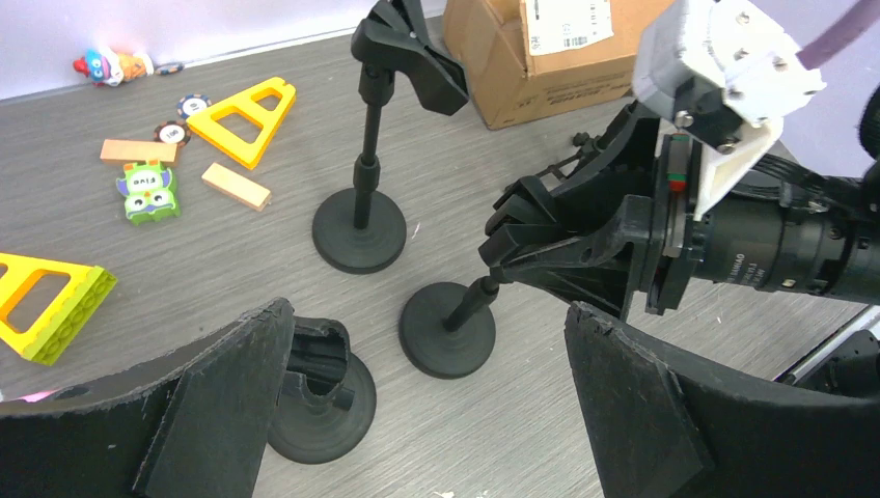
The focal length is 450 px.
The small black tripod stand located at 358,225 within 25 cm of the fingers' ends?
No
